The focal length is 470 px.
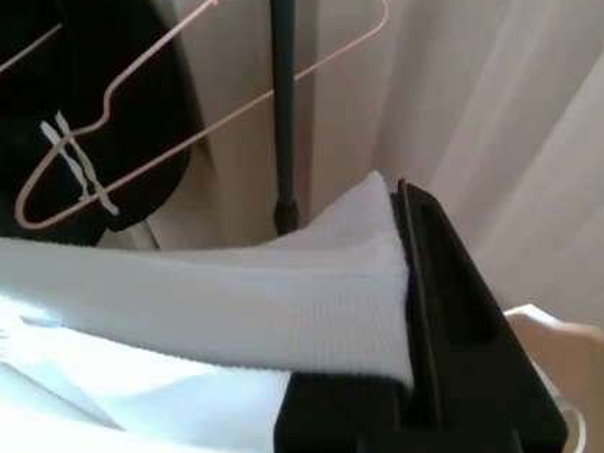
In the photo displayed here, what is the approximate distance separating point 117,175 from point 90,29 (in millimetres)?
199

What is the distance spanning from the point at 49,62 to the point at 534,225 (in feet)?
2.940

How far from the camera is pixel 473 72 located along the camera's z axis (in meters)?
0.670

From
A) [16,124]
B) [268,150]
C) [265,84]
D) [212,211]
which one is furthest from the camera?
[212,211]

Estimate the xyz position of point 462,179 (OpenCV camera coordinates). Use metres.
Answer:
(0.318, -0.093, 0.889)

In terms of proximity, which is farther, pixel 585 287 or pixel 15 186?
pixel 585 287

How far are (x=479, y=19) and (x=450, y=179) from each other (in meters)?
0.349

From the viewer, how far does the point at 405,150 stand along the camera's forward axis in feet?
2.818

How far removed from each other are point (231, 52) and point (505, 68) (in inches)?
16.51

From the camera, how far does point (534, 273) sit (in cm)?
112.8

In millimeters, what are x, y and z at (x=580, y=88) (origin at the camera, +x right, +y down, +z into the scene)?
(415, -206, 645)

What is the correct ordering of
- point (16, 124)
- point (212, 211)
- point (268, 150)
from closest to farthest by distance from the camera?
point (16, 124) → point (268, 150) → point (212, 211)

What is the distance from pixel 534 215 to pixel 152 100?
0.750m

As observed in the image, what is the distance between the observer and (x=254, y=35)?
723 mm

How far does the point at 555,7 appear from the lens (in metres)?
0.563

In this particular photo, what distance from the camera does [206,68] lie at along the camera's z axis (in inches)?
29.63

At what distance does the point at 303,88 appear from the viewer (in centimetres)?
73.1

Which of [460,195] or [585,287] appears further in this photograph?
[585,287]

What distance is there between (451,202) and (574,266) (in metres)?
0.401

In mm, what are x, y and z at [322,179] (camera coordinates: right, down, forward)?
(44, -94, 931)

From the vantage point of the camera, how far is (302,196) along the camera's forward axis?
976 mm

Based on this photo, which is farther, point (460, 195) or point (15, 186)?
point (460, 195)

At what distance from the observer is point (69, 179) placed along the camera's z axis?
0.590 metres
